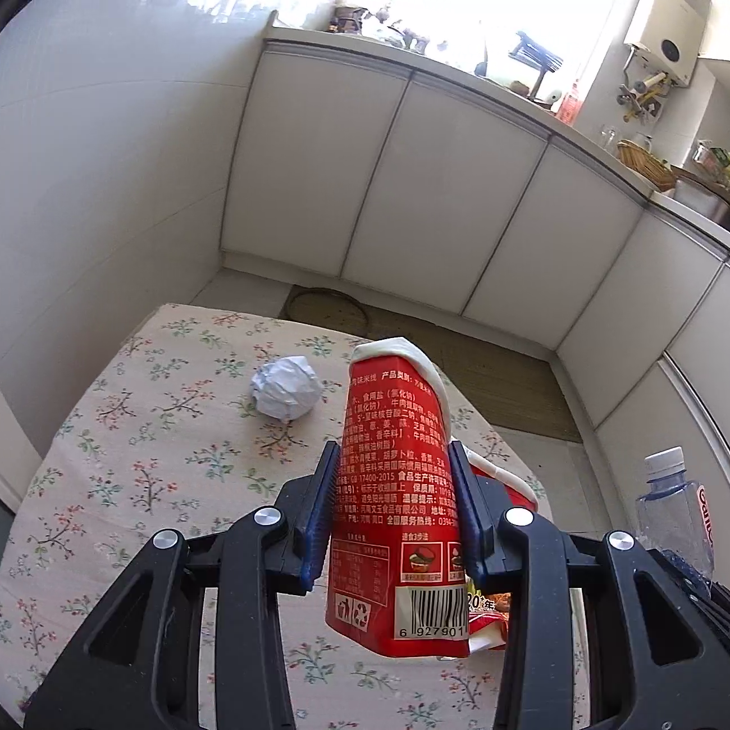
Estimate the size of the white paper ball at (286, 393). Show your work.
Real size ~ 6.6 cm
Opposite edges: (270, 361), (299, 418)
Apparent size = sqrt((299 - 270)**2 + (418 - 361)**2) = 64 px
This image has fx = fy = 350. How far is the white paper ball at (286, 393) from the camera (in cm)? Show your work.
Depth = focal length * real size / apparent size = 350 * 6.6 / 64 = 36.1 cm
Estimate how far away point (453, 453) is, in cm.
10.8
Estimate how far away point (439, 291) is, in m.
1.05
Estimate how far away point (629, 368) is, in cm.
81.6
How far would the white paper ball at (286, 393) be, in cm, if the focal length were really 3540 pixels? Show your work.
Depth = focal length * real size / apparent size = 3540 * 6.6 / 64 = 365.1 cm
